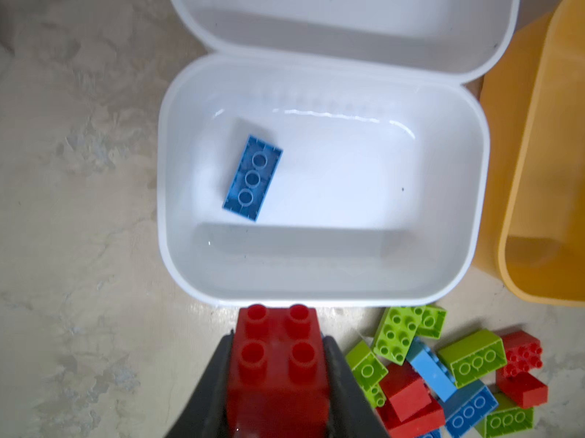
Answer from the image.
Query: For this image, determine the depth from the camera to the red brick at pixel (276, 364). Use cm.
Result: 7.8 cm
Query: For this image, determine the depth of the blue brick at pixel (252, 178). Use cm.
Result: 20.9 cm
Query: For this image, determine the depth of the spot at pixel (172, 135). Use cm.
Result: 16.1 cm
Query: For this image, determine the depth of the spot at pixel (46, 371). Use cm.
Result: 22.8 cm
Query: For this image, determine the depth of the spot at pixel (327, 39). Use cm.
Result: 22.1 cm
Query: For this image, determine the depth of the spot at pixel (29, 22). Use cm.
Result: 18.4 cm
